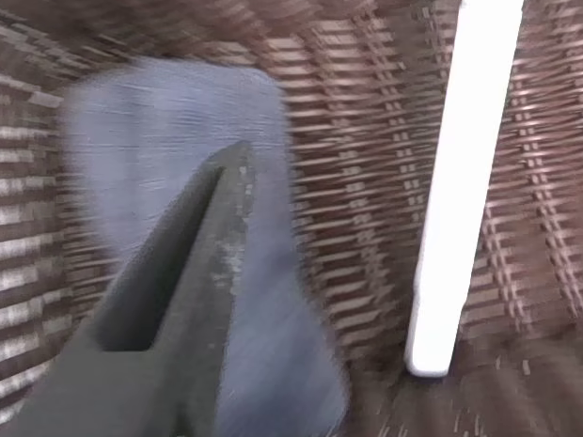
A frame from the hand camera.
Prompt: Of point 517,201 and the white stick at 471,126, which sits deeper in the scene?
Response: Point 517,201, by depth.

